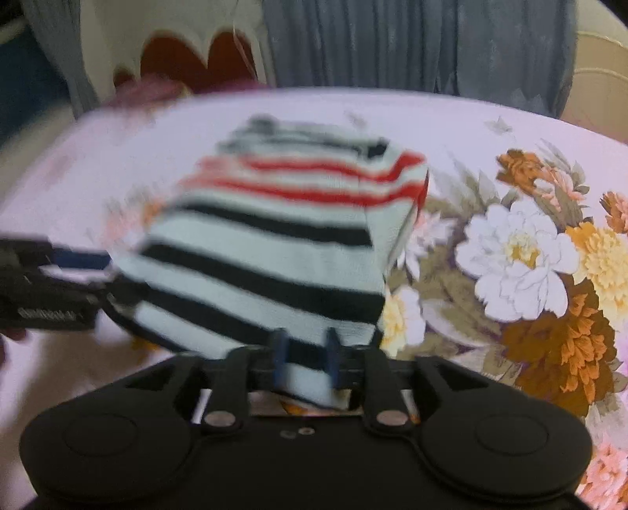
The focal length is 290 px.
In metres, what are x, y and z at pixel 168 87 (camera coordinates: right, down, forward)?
(-0.809, -1.013, 1.275)

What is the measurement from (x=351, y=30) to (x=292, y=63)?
1.238 ft

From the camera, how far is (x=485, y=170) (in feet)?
0.902

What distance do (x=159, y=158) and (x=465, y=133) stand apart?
446mm

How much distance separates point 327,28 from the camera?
1.088m

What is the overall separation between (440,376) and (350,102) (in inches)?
18.21

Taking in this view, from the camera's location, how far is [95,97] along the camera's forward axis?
1490mm

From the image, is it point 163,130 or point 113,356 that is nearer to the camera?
point 113,356

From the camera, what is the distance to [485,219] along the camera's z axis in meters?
0.230

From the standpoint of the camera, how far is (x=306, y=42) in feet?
3.849

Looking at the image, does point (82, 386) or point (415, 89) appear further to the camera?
point (415, 89)

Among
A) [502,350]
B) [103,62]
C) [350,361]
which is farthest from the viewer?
[103,62]

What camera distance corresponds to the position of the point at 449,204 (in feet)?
0.819

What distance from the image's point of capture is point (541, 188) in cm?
24.7

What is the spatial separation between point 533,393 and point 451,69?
4.835 ft

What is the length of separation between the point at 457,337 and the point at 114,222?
0.372 meters

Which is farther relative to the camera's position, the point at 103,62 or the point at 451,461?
the point at 103,62

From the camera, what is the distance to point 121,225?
286 millimetres

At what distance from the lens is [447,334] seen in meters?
0.172

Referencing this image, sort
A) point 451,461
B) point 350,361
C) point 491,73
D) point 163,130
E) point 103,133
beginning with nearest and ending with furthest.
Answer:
1. point 451,461
2. point 350,361
3. point 163,130
4. point 103,133
5. point 491,73

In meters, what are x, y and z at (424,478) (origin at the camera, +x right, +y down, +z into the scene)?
(0.020, 0.038, 0.039)

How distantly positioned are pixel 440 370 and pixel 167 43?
215.2 centimetres

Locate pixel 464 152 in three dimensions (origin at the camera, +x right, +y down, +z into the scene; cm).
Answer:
(18.8, -13.8, 30.1)
